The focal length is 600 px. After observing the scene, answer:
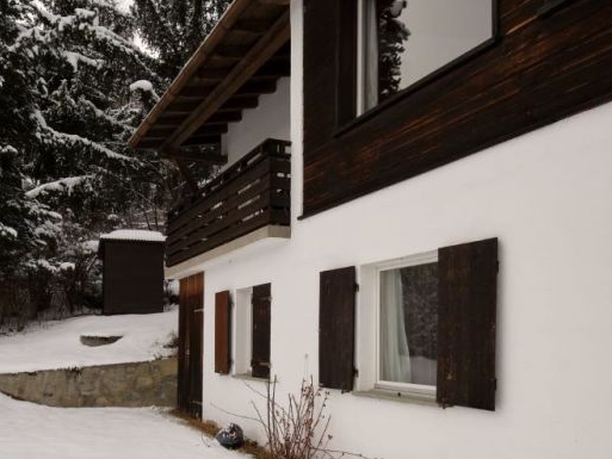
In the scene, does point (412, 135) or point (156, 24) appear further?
point (156, 24)

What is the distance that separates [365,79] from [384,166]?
1196mm

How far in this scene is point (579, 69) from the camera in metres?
3.97

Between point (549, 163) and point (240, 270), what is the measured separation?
536 centimetres

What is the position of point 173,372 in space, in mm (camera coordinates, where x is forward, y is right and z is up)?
(11623, -2686, -2921)

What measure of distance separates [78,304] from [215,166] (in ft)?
18.5

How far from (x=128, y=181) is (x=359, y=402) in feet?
42.5

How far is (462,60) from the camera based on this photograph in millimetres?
4909

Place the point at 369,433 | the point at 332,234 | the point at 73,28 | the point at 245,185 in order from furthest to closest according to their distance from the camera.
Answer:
the point at 73,28
the point at 245,185
the point at 332,234
the point at 369,433

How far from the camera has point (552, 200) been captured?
3.95 m

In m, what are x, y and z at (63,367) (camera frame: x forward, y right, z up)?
(10.36, -4.45, -2.55)

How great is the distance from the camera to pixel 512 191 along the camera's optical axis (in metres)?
4.26

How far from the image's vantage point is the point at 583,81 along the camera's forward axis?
154 inches

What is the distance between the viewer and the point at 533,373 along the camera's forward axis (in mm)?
3861

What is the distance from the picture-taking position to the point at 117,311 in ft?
48.6

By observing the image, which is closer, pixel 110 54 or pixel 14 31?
pixel 14 31

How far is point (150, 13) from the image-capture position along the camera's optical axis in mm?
17380

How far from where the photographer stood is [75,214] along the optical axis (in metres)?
15.9

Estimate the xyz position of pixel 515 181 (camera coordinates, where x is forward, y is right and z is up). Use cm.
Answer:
(425, 135, 27)

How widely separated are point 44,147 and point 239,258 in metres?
8.85

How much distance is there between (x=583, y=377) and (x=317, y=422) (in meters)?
3.33

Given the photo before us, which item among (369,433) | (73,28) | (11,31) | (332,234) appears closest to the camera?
(369,433)
